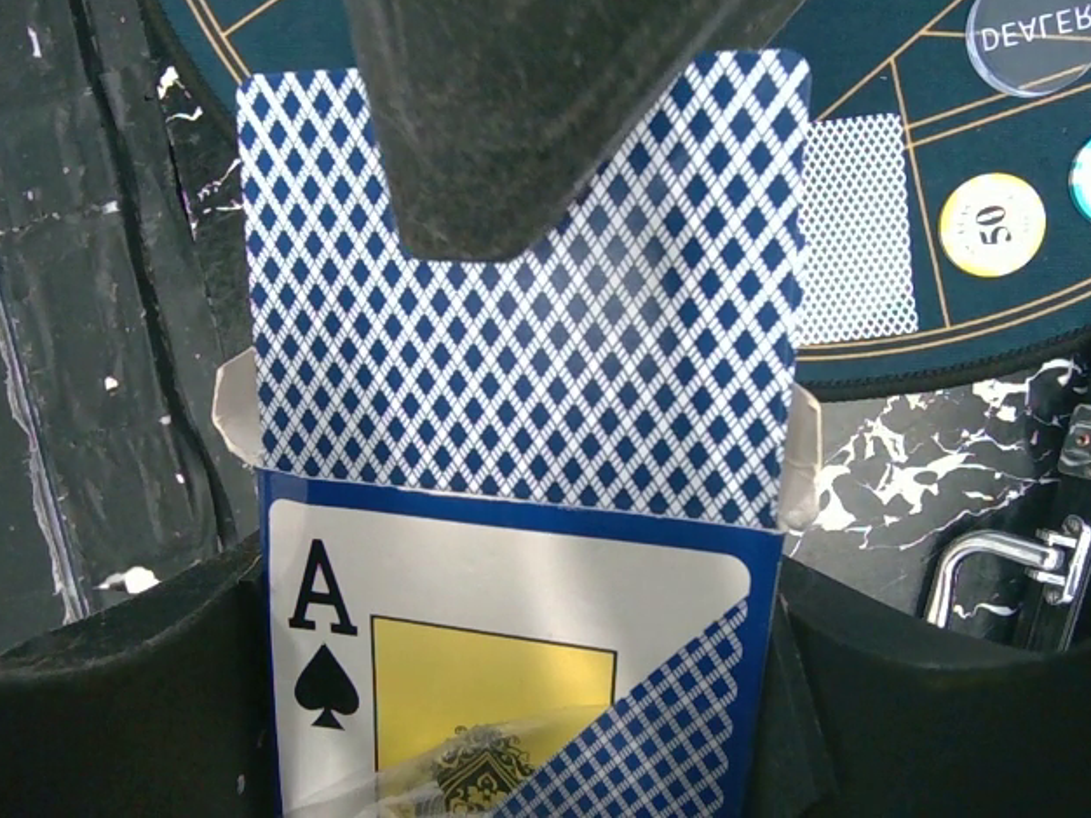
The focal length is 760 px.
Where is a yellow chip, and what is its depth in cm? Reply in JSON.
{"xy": [990, 229], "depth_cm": 29.6}
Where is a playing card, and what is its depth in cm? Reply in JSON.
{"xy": [476, 616], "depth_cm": 9.0}
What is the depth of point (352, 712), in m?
0.097
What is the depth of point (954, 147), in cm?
29.6
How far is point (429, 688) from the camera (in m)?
0.094
